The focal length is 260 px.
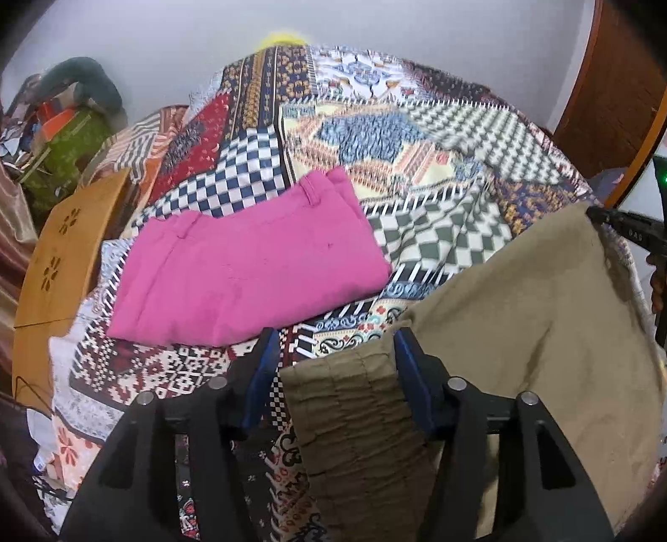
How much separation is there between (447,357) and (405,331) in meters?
0.04

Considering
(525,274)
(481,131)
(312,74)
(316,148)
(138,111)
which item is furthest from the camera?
(138,111)

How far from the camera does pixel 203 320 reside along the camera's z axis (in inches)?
7.09

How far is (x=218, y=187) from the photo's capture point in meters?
0.28

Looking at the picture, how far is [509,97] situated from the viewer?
119.5cm

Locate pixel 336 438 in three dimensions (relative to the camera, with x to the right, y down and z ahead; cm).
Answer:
(0.1, 7.0, 9.2)

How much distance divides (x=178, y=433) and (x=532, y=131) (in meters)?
0.58

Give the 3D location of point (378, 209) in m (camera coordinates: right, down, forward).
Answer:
(0.041, -0.057, 0.234)

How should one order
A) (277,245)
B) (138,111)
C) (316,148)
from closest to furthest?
(277,245)
(316,148)
(138,111)

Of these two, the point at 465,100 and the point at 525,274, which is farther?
the point at 465,100

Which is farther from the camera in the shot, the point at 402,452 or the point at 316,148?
the point at 316,148

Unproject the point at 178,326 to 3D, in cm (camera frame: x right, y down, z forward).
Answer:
(-12.4, 4.4, 17.7)

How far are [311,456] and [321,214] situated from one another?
18.8 centimetres

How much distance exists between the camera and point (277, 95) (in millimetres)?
338

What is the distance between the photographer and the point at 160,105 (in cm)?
81.7

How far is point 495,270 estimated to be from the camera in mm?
148

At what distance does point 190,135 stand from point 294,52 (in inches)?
10.72

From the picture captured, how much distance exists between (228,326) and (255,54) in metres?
0.55

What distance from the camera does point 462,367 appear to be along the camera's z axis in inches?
4.87

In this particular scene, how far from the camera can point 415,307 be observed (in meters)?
0.14

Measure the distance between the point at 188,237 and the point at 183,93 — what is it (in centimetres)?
109.0

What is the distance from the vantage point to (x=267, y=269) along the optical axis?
20.1 centimetres

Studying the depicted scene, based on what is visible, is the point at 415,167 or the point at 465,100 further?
the point at 465,100
